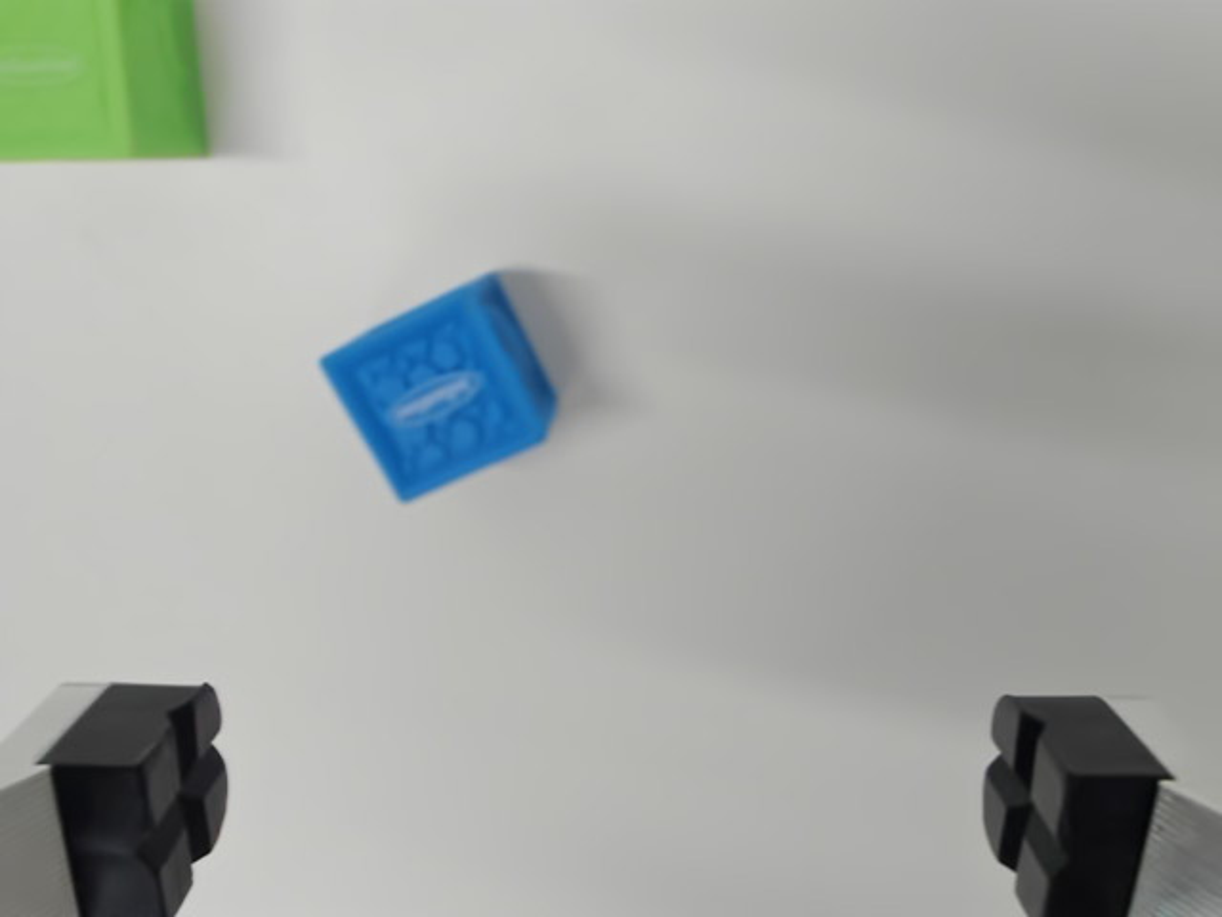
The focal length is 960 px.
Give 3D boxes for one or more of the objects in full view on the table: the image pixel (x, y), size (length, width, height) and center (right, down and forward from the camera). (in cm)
blue cube: [445, 390]; [5.7, 5.3, 4.9]; [-5.3, -2.7, 32.8] cm

